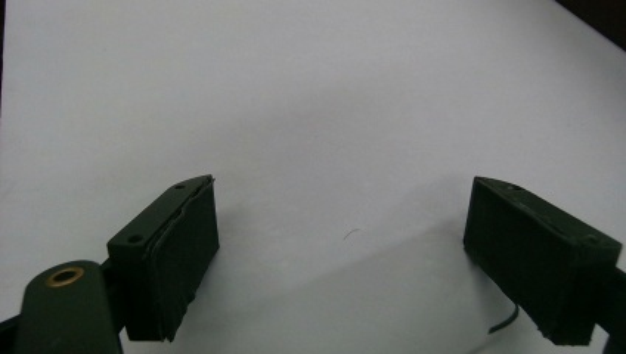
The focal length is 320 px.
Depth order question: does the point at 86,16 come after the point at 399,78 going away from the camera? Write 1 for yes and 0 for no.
1
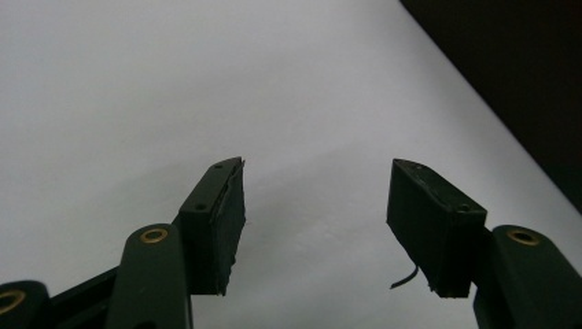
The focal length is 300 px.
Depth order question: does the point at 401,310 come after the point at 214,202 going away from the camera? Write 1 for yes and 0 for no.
1
